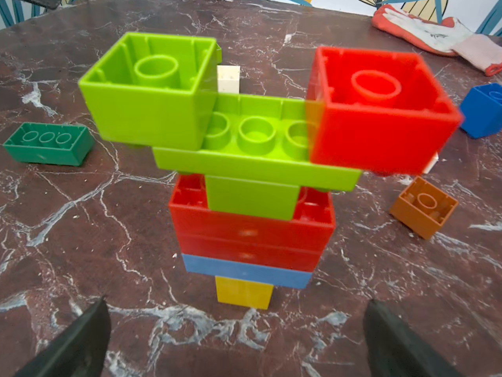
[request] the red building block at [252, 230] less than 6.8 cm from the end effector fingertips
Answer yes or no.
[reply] yes
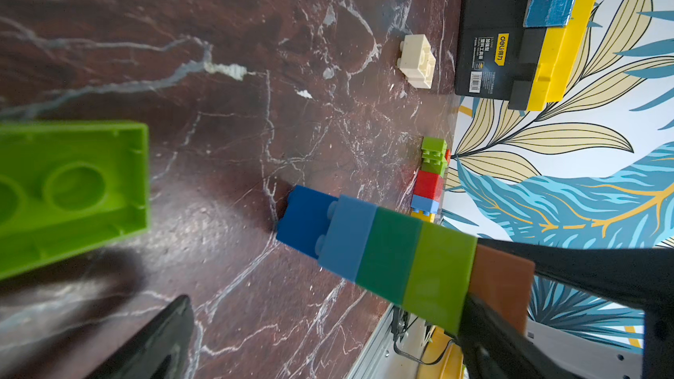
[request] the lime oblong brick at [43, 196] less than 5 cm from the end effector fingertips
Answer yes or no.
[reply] no
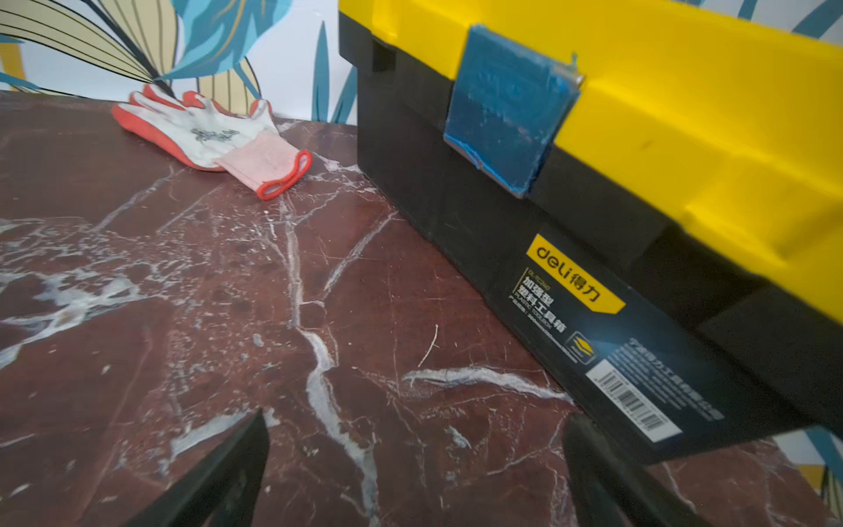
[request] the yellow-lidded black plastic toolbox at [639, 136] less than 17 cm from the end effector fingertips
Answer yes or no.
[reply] yes
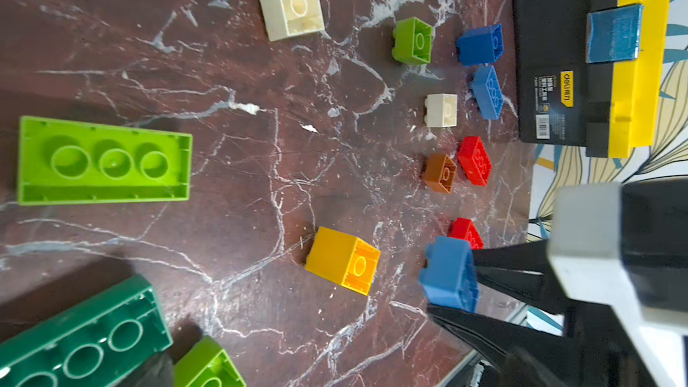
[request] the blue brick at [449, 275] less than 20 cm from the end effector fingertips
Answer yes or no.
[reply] yes
